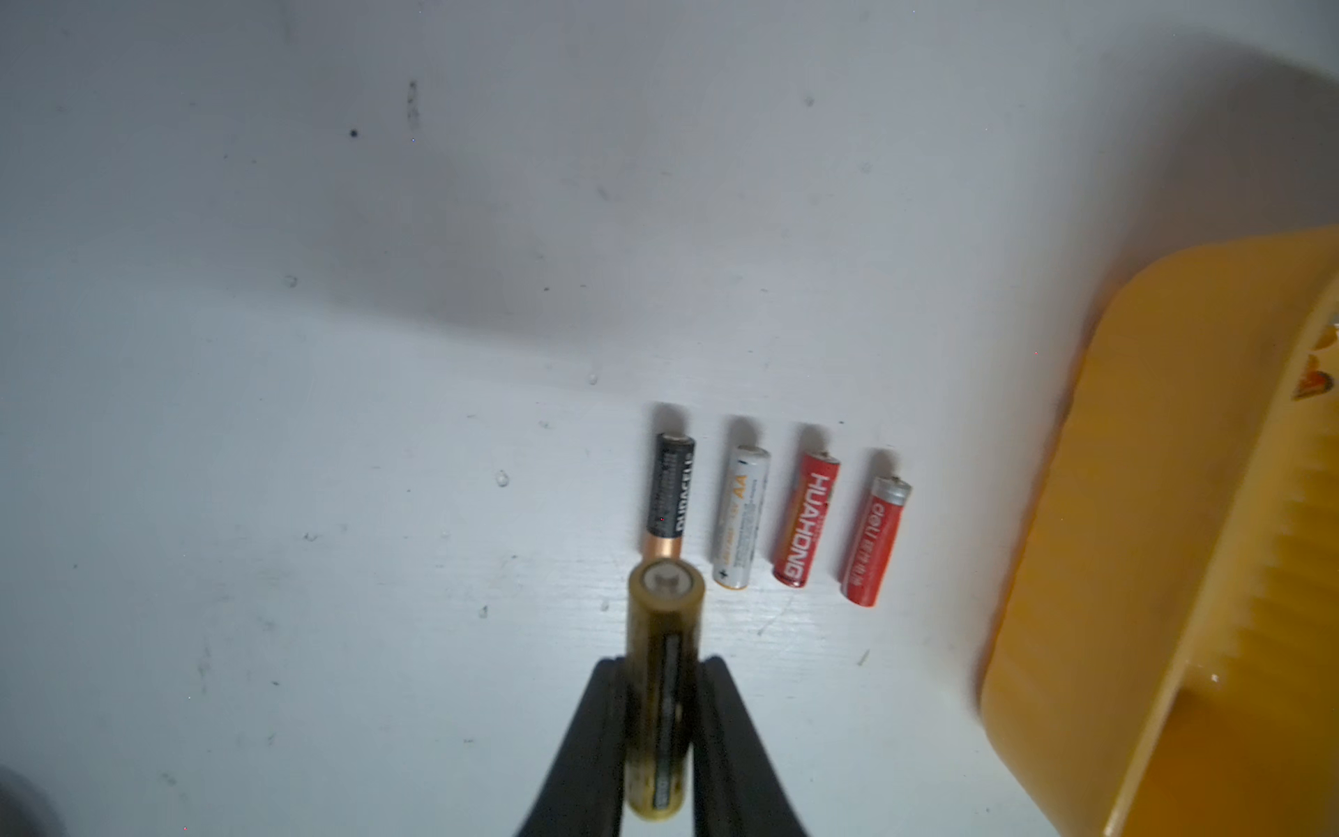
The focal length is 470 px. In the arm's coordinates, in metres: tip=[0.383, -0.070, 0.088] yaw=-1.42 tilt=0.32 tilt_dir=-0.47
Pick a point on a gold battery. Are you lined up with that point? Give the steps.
Gold battery: pixel (665, 631)
Going straight down, the gripper lands at: (664, 676)
Offset right in the picture ~ -0.002 m
Offset up in the picture ~ 0.020 m
Picture right, in the arm's axes = (cos(yaw), sin(yaw)) = (cos(-1.42), sin(-1.42)) = (0.150, -0.989)
Picture up, in the arm's axes = (-sin(yaw), cos(yaw)) = (0.989, 0.150)
Move = offset right * picture right + offset up * picture up = -0.002 * (0.150, -0.989) + 0.020 * (0.989, 0.150) = (0.019, 0.005) m
Target = tip + move = (0.383, -0.070) + (0.019, 0.005) = (0.402, -0.065) m
Distance to move = sqrt(0.019**2 + 0.005**2) = 0.01965 m
Lined up (within 0.02 m)? 0.01965 < 0.02, so yes
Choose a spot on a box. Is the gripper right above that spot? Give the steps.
Box: pixel (1160, 507)
Going straight down, the gripper lands at: (664, 676)
Offset right in the picture ~ 0.175 m
Offset up in the picture ~ 0.007 m
Picture right, in the arm's axes = (cos(yaw), sin(yaw)) = (cos(-1.42), sin(-1.42)) = (0.150, -0.989)
Picture up, in the arm's axes = (-sin(yaw), cos(yaw)) = (0.989, 0.150)
Move = offset right * picture right + offset up * picture up = 0.175 * (0.150, -0.989) + 0.007 * (0.989, 0.150) = (0.033, -0.172) m
Target = tip + move = (0.383, -0.070) + (0.033, -0.172) = (0.416, -0.242) m
Distance to move = sqrt(0.033**2 + (-0.172)**2) = 0.175 m
Lined up (within 0.02 m)? 0.175 >= 0.02, so no
